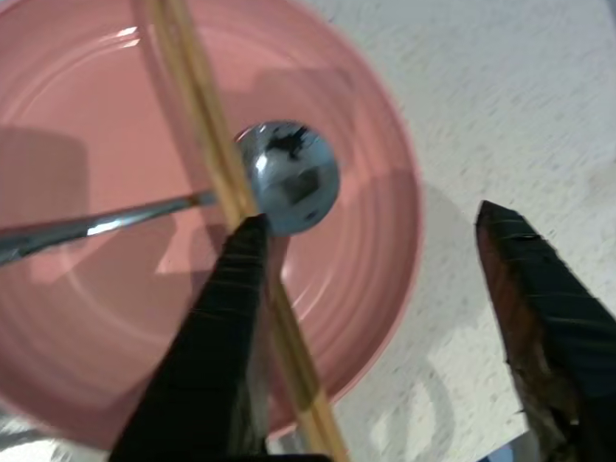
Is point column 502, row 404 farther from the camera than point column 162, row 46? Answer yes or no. yes
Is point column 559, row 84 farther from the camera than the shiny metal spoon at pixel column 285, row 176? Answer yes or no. yes
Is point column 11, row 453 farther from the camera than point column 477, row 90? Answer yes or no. no
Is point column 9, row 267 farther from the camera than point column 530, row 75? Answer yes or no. no
